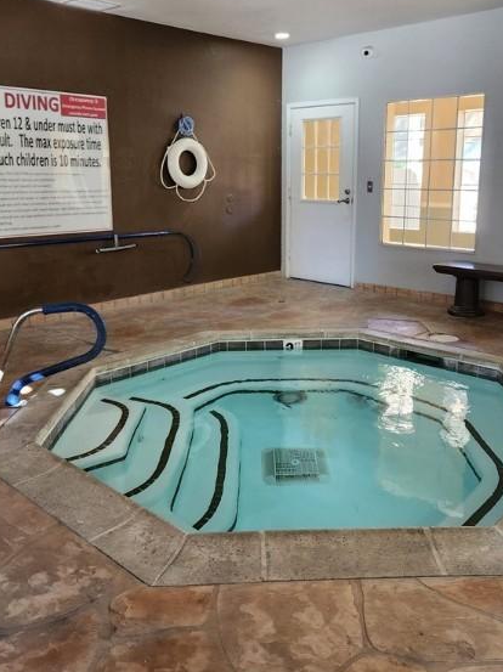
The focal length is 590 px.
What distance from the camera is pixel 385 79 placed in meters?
5.64

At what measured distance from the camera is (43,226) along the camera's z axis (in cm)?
488

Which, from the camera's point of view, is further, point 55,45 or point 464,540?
point 55,45

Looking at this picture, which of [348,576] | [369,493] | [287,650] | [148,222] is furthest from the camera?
[148,222]

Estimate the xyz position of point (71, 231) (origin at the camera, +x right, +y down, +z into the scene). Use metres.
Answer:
(-1.56, -0.91, 5.07)

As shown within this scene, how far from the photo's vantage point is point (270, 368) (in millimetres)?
4462

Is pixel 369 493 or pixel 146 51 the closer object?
pixel 369 493

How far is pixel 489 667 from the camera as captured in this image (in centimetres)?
157

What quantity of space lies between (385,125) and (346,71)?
75 centimetres

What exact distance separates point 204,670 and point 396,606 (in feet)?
1.93

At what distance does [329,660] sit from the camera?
63.0 inches

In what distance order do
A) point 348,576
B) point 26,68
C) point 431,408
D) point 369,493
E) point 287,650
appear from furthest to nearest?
1. point 26,68
2. point 431,408
3. point 369,493
4. point 348,576
5. point 287,650

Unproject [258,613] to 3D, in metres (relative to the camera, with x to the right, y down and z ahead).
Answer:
(0.02, 0.80, 1.77)

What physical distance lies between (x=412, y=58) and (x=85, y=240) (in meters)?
3.51

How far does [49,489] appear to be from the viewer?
2.44m

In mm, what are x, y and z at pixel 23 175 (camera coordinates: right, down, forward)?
(-1826, -1289, 4663)

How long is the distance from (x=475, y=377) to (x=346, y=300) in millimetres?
1987

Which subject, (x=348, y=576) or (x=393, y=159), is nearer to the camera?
(x=348, y=576)

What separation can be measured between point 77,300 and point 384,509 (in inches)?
136

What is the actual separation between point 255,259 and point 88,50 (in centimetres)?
284

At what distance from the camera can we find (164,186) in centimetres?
569

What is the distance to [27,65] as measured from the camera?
4.53m

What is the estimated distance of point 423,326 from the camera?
16.0 ft
